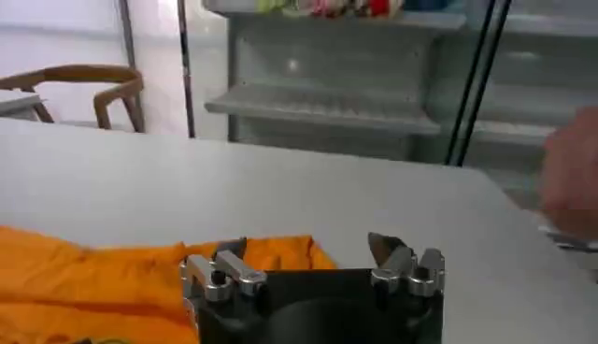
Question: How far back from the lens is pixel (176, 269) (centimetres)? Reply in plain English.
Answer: In this image, the depth of pixel (176, 269) is roughly 30.5cm.

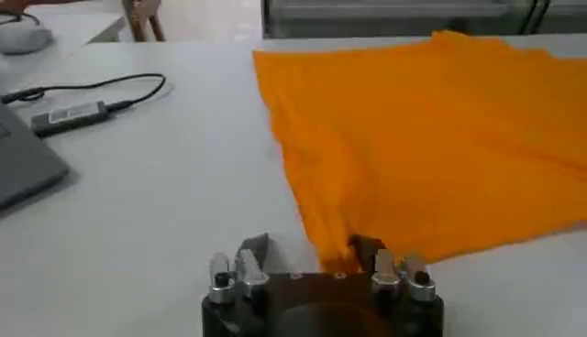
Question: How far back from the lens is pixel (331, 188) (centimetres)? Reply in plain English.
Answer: In this image, the depth of pixel (331, 188) is roughly 27.0cm.

